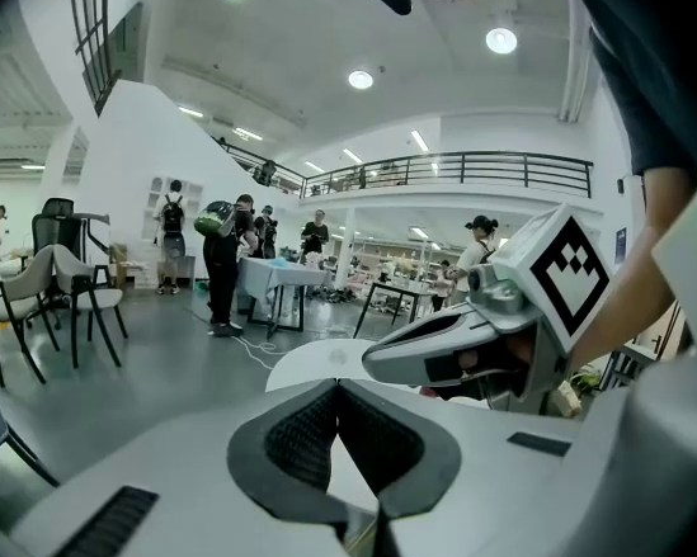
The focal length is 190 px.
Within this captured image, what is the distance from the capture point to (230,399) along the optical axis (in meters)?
0.942

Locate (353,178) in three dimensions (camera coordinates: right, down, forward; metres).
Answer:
(0.184, -3.148, 5.646)

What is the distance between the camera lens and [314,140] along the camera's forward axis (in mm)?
6853

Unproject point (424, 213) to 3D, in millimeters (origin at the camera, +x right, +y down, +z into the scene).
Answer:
(1931, -1639, 4595)

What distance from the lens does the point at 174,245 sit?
2144 millimetres

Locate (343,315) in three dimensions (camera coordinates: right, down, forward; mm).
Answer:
(-87, 654, 3356)

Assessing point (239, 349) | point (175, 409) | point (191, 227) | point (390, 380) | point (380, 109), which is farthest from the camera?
point (380, 109)

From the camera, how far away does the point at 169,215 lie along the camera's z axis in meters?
1.998

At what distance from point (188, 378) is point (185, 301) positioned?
1.848m

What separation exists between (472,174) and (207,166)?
219.67 inches

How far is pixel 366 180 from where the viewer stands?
5506mm

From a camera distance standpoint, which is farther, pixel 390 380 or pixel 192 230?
pixel 192 230

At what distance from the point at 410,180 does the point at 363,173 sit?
150.6cm

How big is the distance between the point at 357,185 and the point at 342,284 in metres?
3.174

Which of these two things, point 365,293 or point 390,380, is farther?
point 365,293

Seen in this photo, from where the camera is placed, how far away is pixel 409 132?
5.558 meters

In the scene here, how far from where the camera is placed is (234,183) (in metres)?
3.476

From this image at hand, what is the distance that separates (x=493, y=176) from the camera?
3325 millimetres

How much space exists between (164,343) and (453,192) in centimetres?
507.2

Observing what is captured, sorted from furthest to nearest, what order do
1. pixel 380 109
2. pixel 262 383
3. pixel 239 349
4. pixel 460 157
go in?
pixel 380 109 → pixel 460 157 → pixel 239 349 → pixel 262 383

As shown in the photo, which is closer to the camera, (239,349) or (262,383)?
(262,383)

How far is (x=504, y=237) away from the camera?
4747 mm

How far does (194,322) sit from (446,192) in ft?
15.923
